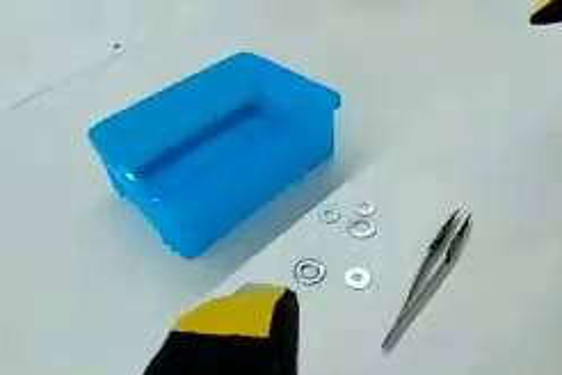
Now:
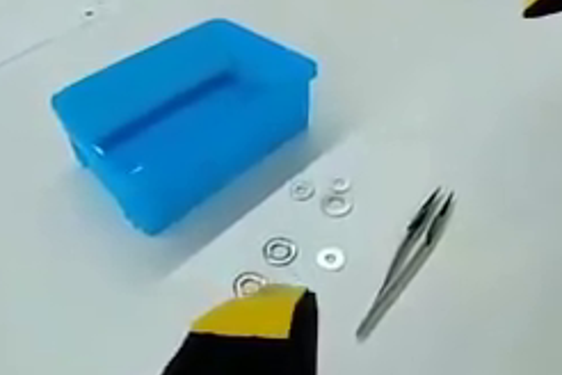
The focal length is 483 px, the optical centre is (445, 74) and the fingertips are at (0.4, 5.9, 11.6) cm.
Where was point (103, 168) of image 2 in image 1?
[140, 196]
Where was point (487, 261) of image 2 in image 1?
[504, 279]
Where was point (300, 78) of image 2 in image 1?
[324, 108]
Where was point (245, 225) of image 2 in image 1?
[276, 247]
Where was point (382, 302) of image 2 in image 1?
[405, 317]
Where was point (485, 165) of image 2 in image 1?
[499, 186]
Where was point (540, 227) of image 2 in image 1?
[553, 244]
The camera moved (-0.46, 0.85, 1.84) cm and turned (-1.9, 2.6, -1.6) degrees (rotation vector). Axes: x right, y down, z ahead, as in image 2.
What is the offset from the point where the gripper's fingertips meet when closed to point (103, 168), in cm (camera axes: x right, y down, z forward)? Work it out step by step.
In image 1: (140, 196)
Lens distortion: too large to triangulate
Depth by eye ≈ 21.0 cm
Right of the camera ≈ -18.4 cm
Down from the camera ≈ 5.0 cm
Offset = (right, down, depth) − fingertips = (-18.4, 5.0, 21.0) − (0.4, 5.9, 11.6) = (-18.8, -0.9, 9.4) cm
Is that point where the fingertips would close? no
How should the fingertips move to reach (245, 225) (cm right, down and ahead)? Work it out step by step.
In image 1: (276, 247)
Lens distortion: too large to triangulate
Depth by eye ≈ 26.3 cm
Right of the camera ≈ -12.0 cm
Down from the camera ≈ 9.0 cm
Offset = (right, down, depth) − fingertips = (-12.0, 9.0, 26.3) − (0.4, 5.9, 11.6) = (-12.4, 3.1, 14.7) cm
Is that point where the fingertips would close? no
